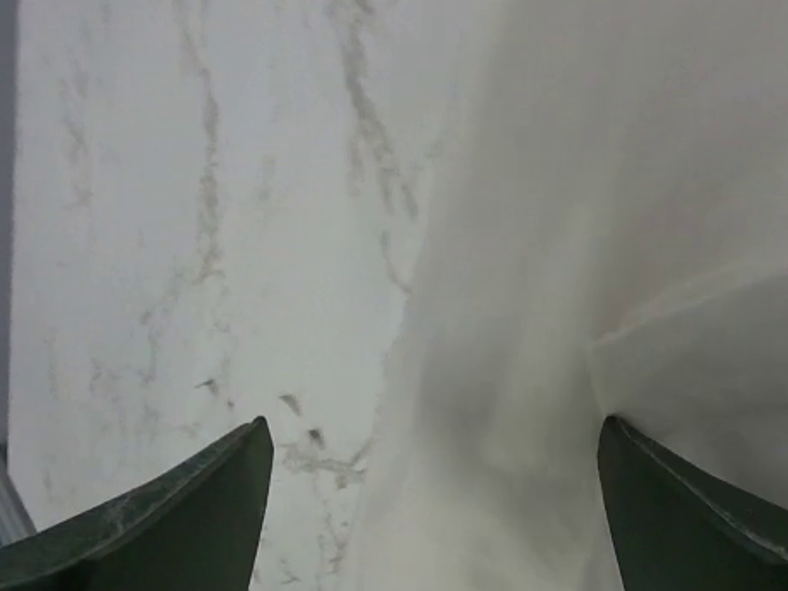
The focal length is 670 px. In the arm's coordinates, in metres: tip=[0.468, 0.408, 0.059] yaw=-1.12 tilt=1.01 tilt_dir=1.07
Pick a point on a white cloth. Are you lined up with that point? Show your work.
White cloth: at (713, 216)
Spot straight below the gripper: (529, 413)
Offset right in the picture ≈ 0.045 m
Offset up in the picture ≈ 0.048 m
Picture right, in the arm's axes = (cos(yaw), sin(yaw)) = (cos(-1.12), sin(-1.12)) = (0.436, -0.900)
Picture up, in the arm's axes = (-sin(yaw), cos(yaw)) = (0.900, 0.436)
Move = offset right × picture right + offset up × picture up = 0.045 × (0.436, -0.900) + 0.048 × (0.900, 0.436) = (0.063, -0.020) m
Goal = tip + move = (0.468, 0.408) + (0.063, -0.020) = (0.531, 0.388) m
Distance to move = √(0.063² + (-0.020)²) = 0.066 m
Lined up (within 0.02 m)? 0.066 ≥ 0.02, so no
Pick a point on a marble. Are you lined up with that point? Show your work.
Marble: at (237, 105)
Spot straight below the gripper: (529, 413)
Offset right in the picture ≈ -0.143 m
Offset up in the picture ≈ 0.104 m
Picture right, in the arm's axes = (cos(yaw), sin(yaw)) = (cos(-1.12), sin(-1.12)) = (0.436, -0.900)
Picture up, in the arm's axes = (-sin(yaw), cos(yaw)) = (0.900, 0.436)
Move = offset right × picture right + offset up × picture up = -0.143 × (0.436, -0.900) + 0.104 × (0.900, 0.436) = (0.031, 0.174) m
Goal = tip + move = (0.468, 0.408) + (0.031, 0.174) = (0.499, 0.582) m
Distance to move = √(0.031² + 0.174²) = 0.177 m
Lined up (within 0.02 m)? 0.177 ≥ 0.02, so no
